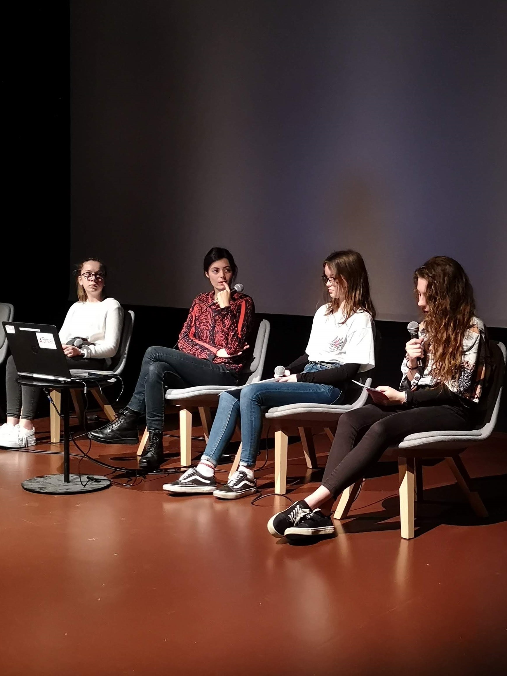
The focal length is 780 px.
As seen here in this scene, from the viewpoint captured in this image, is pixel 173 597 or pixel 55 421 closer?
pixel 173 597

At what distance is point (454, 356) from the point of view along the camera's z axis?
3129mm

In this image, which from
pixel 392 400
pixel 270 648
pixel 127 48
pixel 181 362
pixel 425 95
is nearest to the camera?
pixel 270 648

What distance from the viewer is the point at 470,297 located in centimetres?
322

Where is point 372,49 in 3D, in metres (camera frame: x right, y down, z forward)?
(0.77, -1.88, 5.10)

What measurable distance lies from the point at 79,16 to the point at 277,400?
193 inches

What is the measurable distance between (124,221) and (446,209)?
3.04m

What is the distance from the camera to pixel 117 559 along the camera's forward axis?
2.82m

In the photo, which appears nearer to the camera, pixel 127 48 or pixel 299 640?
pixel 299 640

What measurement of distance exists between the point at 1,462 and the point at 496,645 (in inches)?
114

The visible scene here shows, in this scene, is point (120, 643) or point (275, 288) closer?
point (120, 643)

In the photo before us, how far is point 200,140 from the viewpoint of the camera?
6.14 metres

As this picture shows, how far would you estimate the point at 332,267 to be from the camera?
3762 mm

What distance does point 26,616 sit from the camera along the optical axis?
2.32m

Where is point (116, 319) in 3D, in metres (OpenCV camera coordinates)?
(-0.83, -0.11, 4.75)

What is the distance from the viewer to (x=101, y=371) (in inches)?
175

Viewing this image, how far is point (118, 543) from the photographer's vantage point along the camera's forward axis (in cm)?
299

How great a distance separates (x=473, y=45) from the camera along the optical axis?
4.70 m

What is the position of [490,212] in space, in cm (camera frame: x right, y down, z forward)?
(141, -75, 467)

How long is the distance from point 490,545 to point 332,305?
4.51 feet

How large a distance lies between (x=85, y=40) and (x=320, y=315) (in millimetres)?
4350

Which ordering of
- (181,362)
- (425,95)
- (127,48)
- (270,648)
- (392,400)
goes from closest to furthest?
(270,648) < (392,400) < (181,362) < (425,95) < (127,48)

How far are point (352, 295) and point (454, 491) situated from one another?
1.07 meters
